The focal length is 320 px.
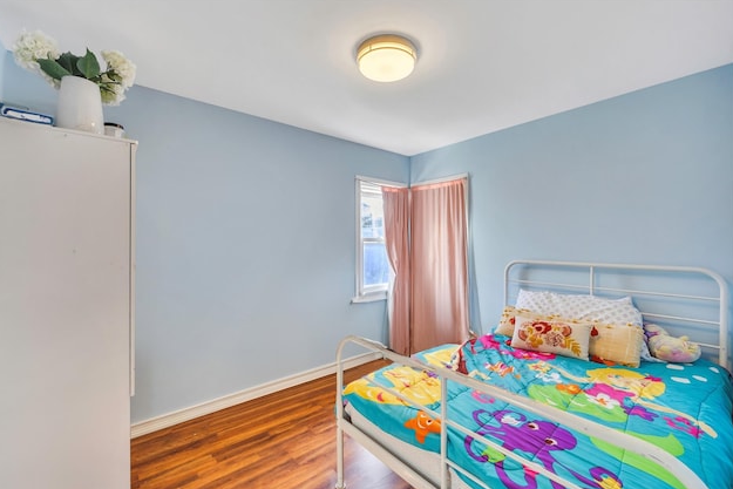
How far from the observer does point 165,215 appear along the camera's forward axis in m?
2.25

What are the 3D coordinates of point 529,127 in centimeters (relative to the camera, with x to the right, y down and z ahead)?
(143, -103, 279)

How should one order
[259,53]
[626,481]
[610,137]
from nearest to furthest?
[626,481] < [259,53] < [610,137]

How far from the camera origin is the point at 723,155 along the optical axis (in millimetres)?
1951

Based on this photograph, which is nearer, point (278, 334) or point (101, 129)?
point (101, 129)

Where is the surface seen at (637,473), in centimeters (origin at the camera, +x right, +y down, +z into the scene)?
(89, 76, 106)

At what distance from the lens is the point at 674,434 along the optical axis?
1.27 metres

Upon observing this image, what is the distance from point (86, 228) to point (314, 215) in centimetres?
192

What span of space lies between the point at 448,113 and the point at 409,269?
1.79 m

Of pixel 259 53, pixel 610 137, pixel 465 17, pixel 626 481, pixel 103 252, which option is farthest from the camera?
pixel 610 137

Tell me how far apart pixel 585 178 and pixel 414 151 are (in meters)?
1.75

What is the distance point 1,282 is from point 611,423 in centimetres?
240

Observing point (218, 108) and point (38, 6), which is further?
point (218, 108)

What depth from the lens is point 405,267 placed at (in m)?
3.68

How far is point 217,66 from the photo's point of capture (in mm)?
1906

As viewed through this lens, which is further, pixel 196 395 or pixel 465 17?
pixel 196 395

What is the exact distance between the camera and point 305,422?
232cm

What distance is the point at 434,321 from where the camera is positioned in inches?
137

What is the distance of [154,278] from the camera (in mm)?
2202

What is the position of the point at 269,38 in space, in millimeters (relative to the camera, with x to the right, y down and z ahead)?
(-510, -1081, 1649)

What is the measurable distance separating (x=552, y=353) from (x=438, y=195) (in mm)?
1905

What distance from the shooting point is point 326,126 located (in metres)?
2.85

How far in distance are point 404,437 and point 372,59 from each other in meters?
1.84
